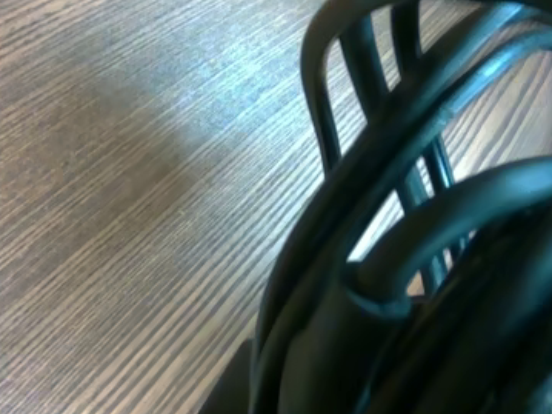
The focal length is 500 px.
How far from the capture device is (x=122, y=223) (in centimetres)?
23.3

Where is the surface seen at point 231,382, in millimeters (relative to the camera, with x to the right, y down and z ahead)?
(-7, 26, 76)

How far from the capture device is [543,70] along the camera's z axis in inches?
18.42

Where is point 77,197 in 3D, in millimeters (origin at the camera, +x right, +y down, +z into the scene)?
(-87, -4, 223)

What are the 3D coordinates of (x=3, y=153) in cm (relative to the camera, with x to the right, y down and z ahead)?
(-11.2, -2.2, 20.8)

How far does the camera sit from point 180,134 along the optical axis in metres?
0.253

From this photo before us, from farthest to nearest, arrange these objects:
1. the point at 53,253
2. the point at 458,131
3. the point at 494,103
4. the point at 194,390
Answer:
the point at 494,103 > the point at 458,131 > the point at 194,390 > the point at 53,253

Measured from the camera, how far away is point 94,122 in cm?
23.0

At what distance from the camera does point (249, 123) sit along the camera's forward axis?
277mm

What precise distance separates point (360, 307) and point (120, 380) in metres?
0.190

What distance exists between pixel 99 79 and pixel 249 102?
81 mm

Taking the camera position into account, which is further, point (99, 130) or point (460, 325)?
point (99, 130)

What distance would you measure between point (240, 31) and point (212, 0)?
0.072 ft

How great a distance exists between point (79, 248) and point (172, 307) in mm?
52

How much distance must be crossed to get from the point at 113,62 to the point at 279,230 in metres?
0.122

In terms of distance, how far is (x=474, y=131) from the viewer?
394 mm

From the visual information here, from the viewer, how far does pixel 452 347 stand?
65 millimetres

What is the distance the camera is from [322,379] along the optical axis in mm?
67

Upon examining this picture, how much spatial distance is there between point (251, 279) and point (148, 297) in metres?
0.056

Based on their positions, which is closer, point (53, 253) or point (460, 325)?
point (460, 325)

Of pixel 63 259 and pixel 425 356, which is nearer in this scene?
pixel 425 356

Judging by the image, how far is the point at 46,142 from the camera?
0.218 meters

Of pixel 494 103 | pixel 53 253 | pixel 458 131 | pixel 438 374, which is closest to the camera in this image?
pixel 438 374
